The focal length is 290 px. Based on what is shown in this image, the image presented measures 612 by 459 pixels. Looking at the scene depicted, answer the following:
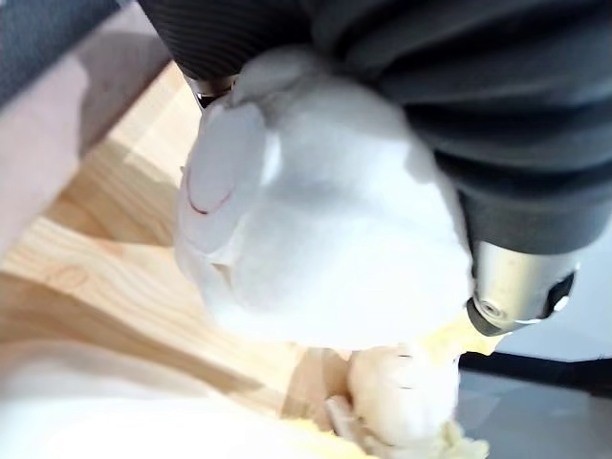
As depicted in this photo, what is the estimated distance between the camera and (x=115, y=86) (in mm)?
129

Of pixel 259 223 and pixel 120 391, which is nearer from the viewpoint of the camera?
pixel 259 223

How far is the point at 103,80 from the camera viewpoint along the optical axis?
125mm

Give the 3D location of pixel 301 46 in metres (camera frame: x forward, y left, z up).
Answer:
(0.068, 0.003, 0.045)

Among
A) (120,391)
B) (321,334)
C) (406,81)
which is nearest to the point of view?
(406,81)

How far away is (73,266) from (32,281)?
1.4 cm

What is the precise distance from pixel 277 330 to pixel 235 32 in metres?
0.079

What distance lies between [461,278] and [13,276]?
6.11 inches

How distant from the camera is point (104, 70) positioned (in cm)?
12.5

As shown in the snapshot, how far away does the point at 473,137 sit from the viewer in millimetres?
53

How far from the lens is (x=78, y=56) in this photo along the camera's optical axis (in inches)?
4.56

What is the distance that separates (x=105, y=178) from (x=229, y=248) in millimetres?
94

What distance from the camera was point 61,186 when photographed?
11.7cm

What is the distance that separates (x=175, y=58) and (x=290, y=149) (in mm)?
53

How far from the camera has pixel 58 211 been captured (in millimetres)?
118

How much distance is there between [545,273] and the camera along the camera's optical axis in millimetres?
68

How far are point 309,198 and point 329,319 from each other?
3.2 centimetres

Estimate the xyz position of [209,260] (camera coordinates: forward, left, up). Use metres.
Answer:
(0.081, 0.029, -0.006)

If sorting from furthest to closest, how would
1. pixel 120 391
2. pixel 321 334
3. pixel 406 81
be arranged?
1. pixel 120 391
2. pixel 321 334
3. pixel 406 81

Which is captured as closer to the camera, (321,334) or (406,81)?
(406,81)

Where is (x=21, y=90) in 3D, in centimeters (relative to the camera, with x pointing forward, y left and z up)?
(10.2, 10.5, 5.3)

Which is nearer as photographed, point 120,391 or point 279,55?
point 279,55

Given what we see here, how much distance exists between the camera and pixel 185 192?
0.081 metres
